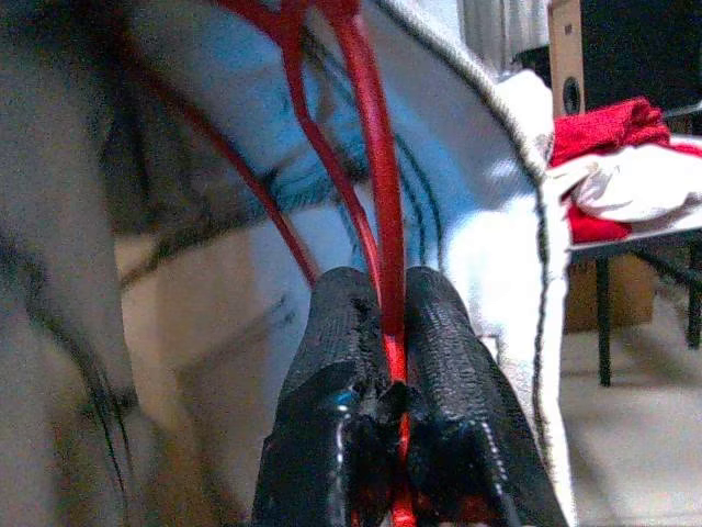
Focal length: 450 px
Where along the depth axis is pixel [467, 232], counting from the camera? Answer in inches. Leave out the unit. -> 4
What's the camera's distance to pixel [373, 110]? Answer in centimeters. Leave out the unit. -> 6
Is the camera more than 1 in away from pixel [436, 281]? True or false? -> true
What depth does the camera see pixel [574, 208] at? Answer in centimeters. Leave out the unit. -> 50
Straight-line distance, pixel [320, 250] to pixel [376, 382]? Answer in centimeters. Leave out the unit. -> 7
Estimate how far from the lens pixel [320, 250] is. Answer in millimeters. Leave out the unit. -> 131
